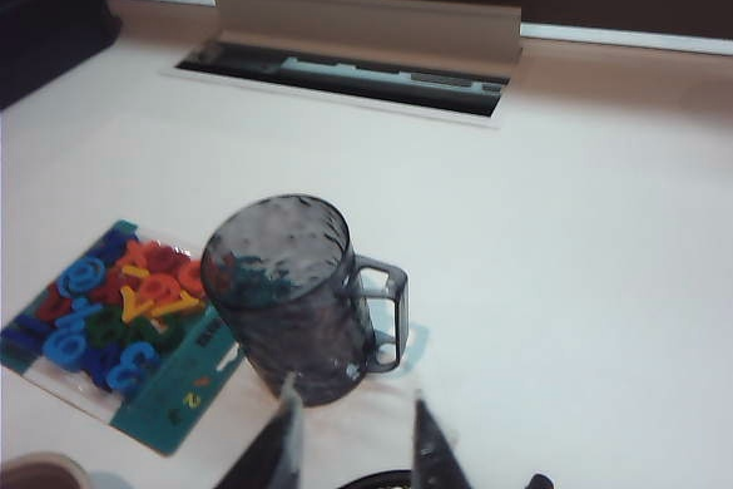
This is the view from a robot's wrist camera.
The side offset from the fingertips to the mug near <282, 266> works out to 7.1cm to the left.
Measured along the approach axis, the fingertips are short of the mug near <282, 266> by 20.3cm.
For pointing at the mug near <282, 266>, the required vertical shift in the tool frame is down.
